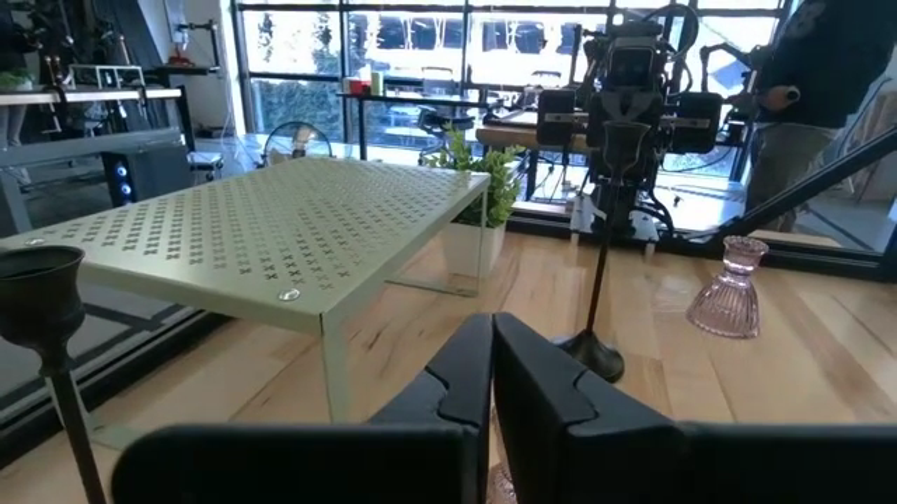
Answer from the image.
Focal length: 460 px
So is the black candle stick holder located at x=42, y=308 left of the fingers, or right of them? Answer in a sentence.

Pretty sure it's left.

What's the depth to the black candle stick holder located at x=42, y=308? Tell me briefly.

Looks like 16.3 centimetres.

